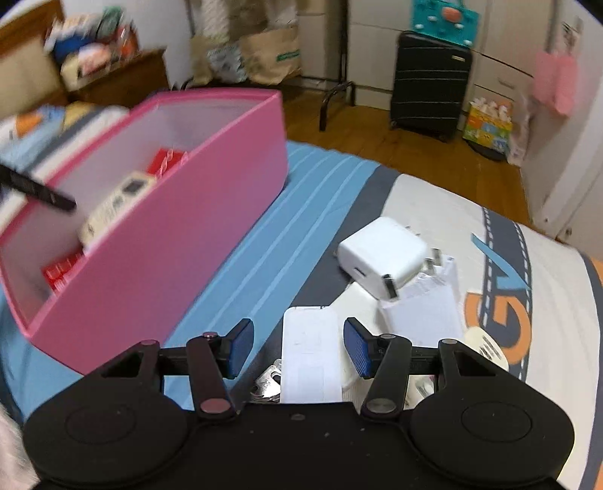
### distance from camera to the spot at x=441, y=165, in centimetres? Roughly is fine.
107 cm.

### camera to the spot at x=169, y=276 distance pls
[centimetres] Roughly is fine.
19 cm.

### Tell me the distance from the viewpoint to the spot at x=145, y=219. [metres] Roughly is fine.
0.15 m.

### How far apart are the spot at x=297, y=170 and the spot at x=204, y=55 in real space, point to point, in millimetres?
1525 mm.

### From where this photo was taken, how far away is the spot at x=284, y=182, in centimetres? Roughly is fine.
30 cm.

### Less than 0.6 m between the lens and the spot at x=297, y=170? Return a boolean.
True

